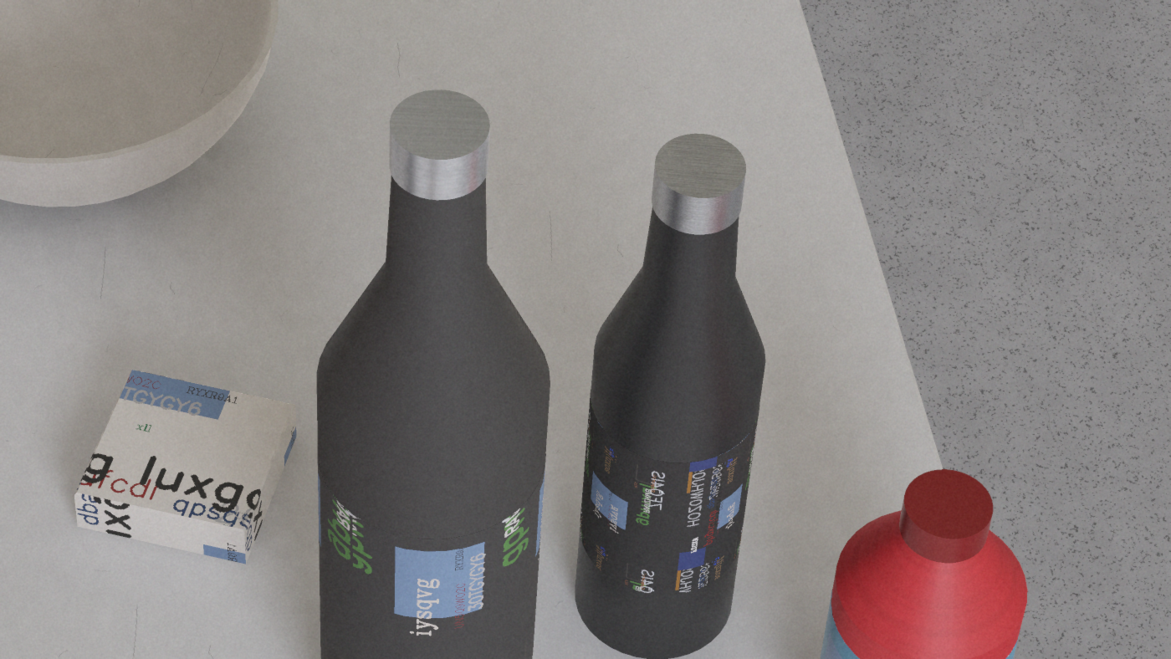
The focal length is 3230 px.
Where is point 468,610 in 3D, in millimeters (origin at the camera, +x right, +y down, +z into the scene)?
(-39, 94, 1082)

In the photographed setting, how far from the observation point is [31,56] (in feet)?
4.595

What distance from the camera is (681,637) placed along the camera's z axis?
1.199m

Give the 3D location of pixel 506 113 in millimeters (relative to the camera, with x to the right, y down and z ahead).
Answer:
(-34, -94, 1400)

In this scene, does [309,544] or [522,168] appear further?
[522,168]

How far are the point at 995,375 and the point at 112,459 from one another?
1.432 m

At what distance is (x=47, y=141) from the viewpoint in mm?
1368

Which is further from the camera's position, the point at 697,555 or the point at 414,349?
the point at 697,555

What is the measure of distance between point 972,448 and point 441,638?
1.471m

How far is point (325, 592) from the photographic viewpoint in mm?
1108

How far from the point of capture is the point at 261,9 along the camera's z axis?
53.44 inches

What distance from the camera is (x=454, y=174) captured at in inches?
37.73

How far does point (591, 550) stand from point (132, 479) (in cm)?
18.1

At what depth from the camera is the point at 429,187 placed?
962 mm

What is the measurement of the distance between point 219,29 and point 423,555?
40.1 centimetres

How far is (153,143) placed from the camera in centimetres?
128.1

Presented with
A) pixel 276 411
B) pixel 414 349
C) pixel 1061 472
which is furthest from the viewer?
pixel 1061 472
